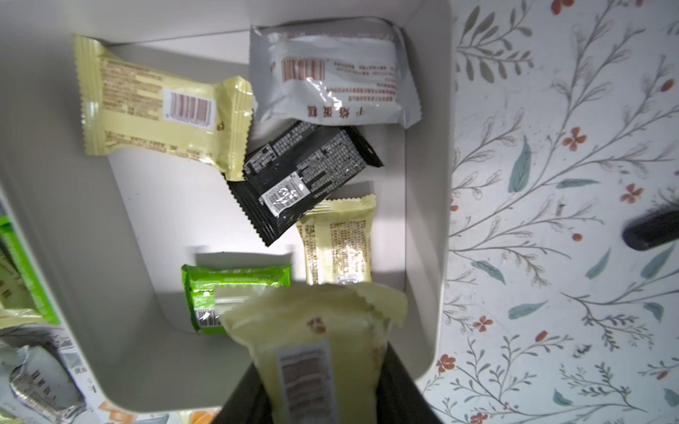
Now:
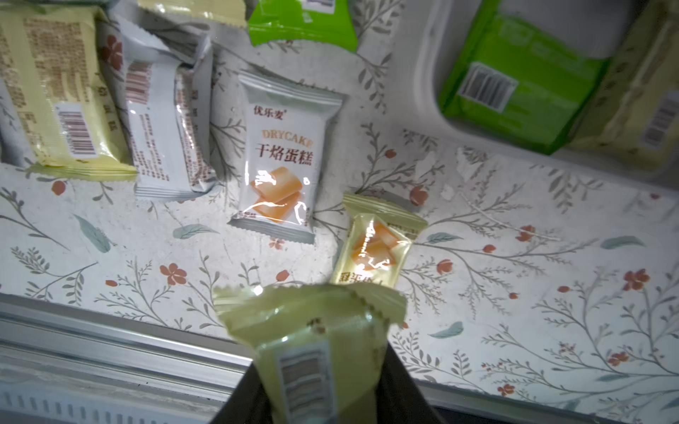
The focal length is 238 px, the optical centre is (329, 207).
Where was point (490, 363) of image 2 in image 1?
out of view
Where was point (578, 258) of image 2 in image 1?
hidden
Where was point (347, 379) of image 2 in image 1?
moved
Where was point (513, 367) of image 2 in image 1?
out of view
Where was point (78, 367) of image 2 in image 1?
out of view
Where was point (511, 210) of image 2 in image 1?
hidden
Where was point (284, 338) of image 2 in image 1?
moved
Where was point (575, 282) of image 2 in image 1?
hidden
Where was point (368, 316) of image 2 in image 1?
moved
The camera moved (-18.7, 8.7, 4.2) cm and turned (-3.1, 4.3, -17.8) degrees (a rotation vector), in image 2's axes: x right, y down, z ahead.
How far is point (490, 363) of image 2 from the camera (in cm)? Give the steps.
Match in image 1: out of view, so can't triangulate
Estimated depth: about 20.7 cm
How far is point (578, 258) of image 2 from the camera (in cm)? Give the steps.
Match in image 1: hidden, so can't triangulate
Estimated depth: about 17.2 cm
